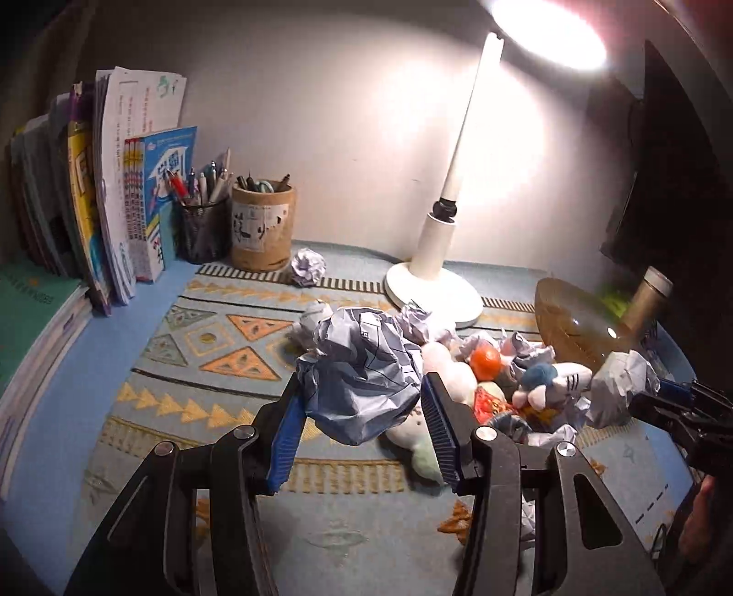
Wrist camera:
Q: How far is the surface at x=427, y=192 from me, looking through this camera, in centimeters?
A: Roughly 43.1 cm from the viewpoint.
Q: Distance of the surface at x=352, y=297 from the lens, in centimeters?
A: It's about 38.9 cm away.
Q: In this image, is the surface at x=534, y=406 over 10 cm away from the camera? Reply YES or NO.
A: YES
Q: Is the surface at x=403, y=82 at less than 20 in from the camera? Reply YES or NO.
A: YES
